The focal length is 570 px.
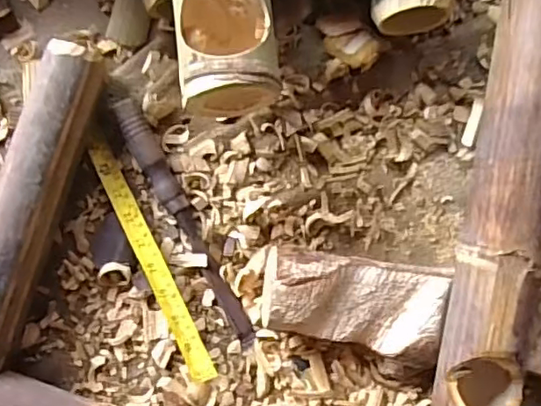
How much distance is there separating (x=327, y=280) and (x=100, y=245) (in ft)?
0.676

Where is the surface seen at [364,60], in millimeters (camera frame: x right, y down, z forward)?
(77, -120, 504)

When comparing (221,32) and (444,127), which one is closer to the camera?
(221,32)

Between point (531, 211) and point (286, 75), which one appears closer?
point (531, 211)

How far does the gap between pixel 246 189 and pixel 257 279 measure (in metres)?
0.081

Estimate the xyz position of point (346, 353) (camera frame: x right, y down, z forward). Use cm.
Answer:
(6.5, 13.1, 50.1)

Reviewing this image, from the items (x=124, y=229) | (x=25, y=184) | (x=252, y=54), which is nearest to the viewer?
(x=252, y=54)

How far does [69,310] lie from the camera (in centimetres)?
50.2

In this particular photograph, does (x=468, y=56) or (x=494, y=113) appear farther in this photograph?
(x=468, y=56)

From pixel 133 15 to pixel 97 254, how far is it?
0.224 metres

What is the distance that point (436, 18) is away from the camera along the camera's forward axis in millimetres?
488

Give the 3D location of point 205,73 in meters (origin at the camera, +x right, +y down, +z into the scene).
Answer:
(-0.046, -0.091, 0.409)

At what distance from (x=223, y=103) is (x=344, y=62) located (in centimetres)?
13.0

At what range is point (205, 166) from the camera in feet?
1.701

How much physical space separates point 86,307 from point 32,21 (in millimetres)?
275

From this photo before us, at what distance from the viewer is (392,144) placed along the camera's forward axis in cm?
52.8

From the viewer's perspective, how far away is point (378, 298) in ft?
1.551

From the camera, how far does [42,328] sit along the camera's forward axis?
0.499 meters

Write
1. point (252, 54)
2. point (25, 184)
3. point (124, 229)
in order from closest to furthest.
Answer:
point (252, 54) → point (25, 184) → point (124, 229)

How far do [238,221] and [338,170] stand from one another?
3.96 inches

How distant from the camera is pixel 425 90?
1.755 feet

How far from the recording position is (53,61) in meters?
0.470

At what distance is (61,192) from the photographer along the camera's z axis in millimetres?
472
